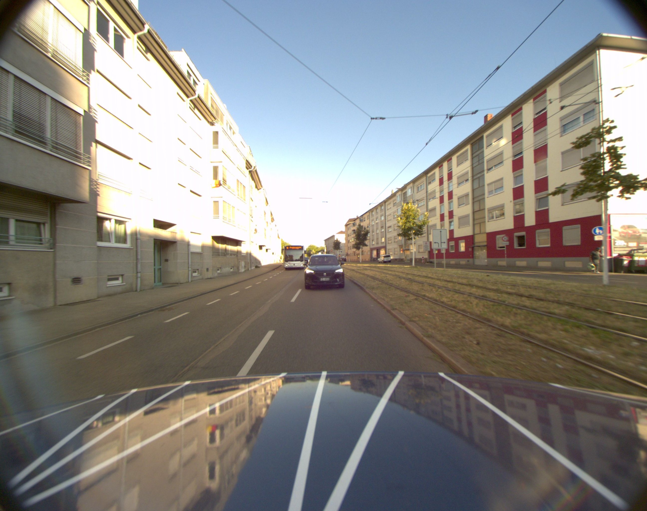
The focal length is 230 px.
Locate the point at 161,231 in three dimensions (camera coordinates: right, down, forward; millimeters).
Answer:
(-9412, -1516, 13066)

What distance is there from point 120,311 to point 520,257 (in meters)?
29.3

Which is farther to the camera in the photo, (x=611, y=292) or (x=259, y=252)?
(x=259, y=252)

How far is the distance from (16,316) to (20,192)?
11.3 ft

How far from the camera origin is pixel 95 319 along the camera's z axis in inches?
249

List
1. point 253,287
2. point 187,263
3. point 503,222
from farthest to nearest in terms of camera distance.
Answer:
1. point 503,222
2. point 187,263
3. point 253,287

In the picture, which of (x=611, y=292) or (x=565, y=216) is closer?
(x=611, y=292)

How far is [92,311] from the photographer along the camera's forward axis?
714cm

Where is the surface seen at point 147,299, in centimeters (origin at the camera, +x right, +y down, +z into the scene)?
(-706, 167, 905)

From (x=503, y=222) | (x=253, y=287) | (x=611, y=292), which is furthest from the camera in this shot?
(x=503, y=222)

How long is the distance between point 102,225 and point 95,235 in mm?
879

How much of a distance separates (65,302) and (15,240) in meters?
2.19

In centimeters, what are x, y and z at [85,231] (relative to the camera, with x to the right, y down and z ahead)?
(-858, -94, 815)

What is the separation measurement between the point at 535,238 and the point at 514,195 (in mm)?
4720

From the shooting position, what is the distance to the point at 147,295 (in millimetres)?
10066

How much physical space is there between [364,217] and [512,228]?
5397cm

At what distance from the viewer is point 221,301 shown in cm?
885

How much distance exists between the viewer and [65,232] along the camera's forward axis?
7.52 m

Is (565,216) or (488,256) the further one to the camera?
(488,256)

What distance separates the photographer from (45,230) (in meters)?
7.12

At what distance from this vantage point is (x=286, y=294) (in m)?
9.97

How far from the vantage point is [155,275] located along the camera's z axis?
12746 mm

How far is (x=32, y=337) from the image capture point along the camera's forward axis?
4.96m
